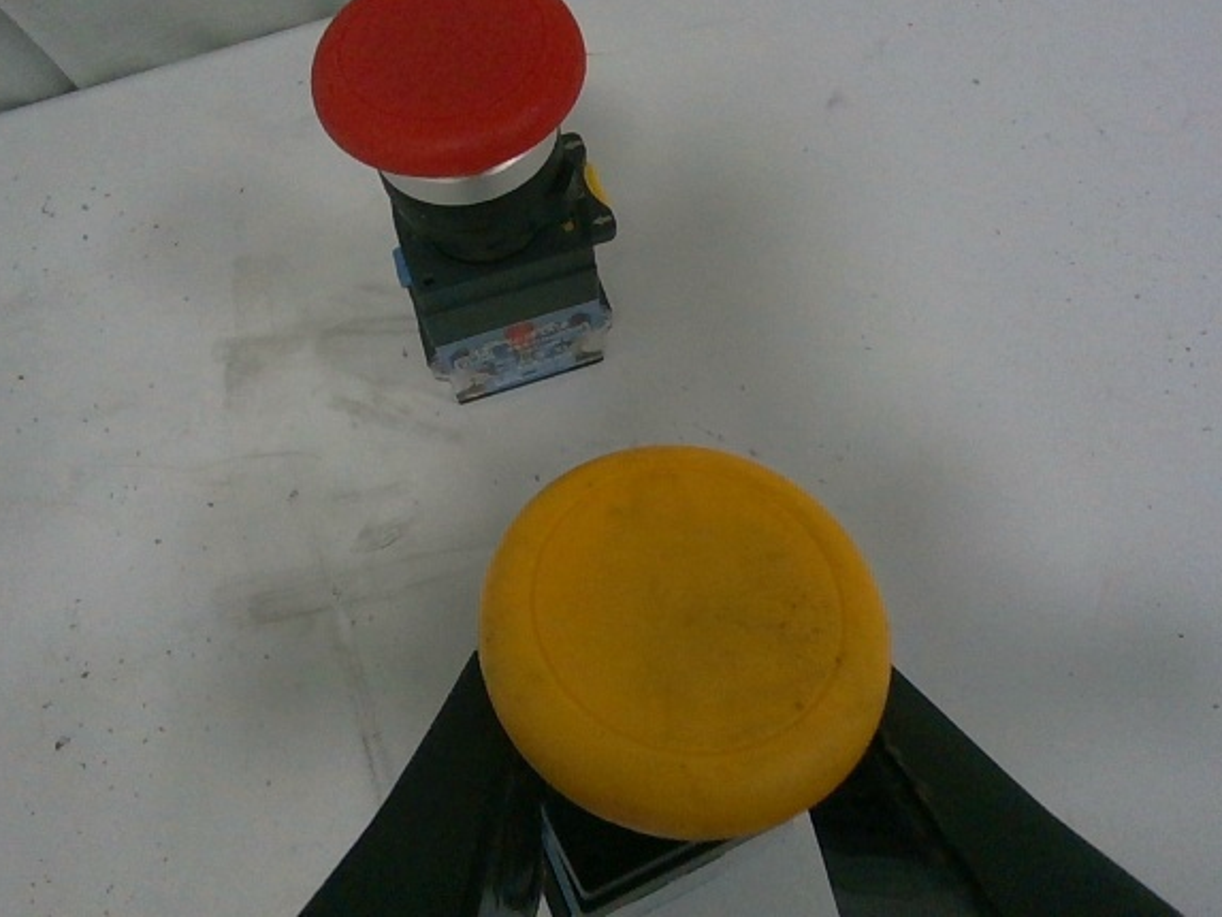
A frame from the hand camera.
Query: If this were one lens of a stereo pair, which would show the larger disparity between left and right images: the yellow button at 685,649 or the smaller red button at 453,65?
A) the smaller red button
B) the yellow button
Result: B
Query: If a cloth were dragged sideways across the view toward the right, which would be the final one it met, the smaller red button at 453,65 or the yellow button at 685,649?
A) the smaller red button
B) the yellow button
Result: B
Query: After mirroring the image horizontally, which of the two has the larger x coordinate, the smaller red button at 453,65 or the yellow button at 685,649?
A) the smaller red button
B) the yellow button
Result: A
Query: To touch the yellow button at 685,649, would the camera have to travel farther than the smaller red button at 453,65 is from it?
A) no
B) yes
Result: A
